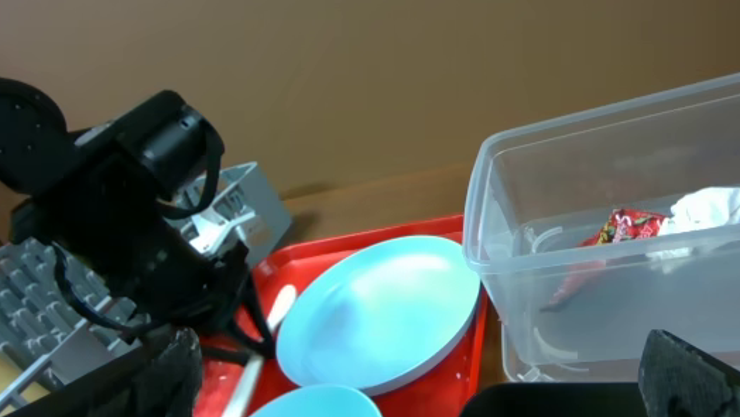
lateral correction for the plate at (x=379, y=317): left
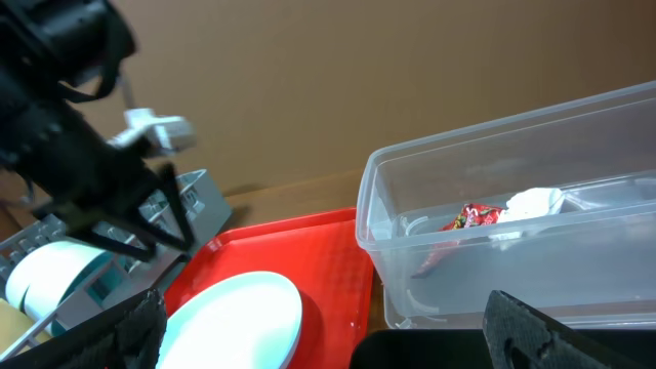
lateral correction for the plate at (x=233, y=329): left
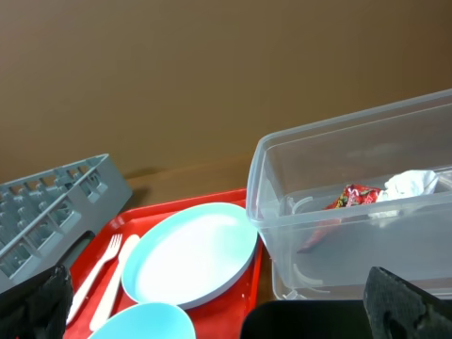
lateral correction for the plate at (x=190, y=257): left
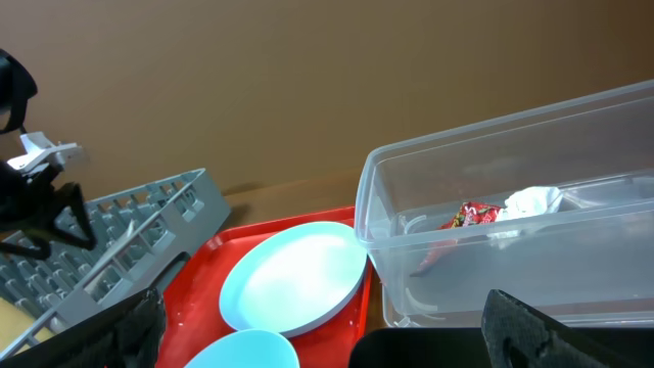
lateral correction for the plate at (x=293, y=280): left
